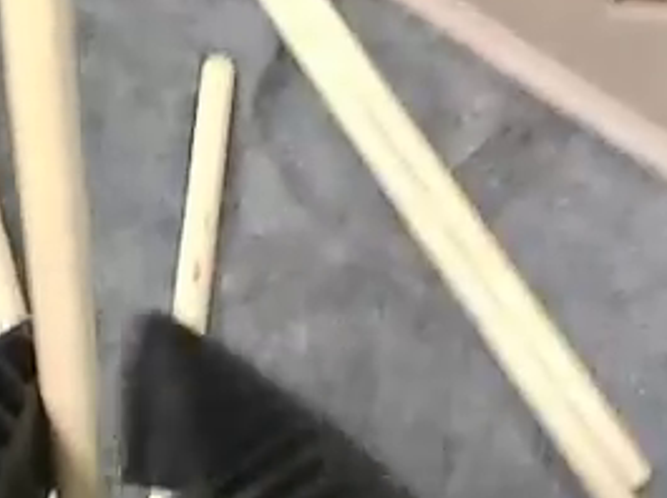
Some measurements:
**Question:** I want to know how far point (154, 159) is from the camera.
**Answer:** 19.2cm

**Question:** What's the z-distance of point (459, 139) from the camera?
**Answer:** 20.5cm

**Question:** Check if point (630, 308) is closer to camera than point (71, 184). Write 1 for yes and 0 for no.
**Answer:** 0

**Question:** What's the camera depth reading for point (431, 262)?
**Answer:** 19.7cm

